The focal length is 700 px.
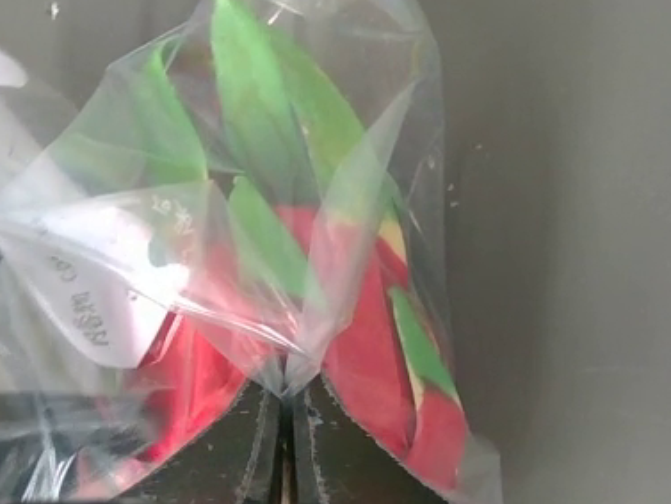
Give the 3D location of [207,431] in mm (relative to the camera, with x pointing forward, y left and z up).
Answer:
(103, 19, -27)

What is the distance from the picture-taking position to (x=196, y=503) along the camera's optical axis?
76 mm

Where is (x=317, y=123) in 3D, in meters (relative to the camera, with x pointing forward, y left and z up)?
(0.189, 0.005, 0.034)

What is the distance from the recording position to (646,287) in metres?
0.20

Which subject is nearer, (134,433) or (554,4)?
(134,433)

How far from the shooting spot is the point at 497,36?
21.8 centimetres

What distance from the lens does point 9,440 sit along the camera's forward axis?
0.13 metres

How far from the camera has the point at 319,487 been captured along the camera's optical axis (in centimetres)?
8.4

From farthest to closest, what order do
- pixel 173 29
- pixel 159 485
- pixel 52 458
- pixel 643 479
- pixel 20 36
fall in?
1. pixel 20 36
2. pixel 173 29
3. pixel 643 479
4. pixel 52 458
5. pixel 159 485

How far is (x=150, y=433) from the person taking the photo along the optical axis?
0.495 feet

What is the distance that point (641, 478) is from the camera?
0.20 meters

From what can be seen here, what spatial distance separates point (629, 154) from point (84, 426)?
163mm

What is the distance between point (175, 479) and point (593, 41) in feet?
0.59

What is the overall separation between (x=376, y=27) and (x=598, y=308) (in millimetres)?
111

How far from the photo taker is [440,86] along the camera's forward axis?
0.733 ft

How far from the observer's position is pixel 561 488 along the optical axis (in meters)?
0.21

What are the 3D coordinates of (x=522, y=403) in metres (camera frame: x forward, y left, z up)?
(0.215, -0.057, -0.047)

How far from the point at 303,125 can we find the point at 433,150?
0.176 feet

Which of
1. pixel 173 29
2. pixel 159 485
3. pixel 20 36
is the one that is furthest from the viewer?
pixel 20 36

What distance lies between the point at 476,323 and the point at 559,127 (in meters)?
0.06

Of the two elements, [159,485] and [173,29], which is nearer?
[159,485]

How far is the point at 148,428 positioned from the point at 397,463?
0.247 feet

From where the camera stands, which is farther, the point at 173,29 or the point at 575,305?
the point at 173,29
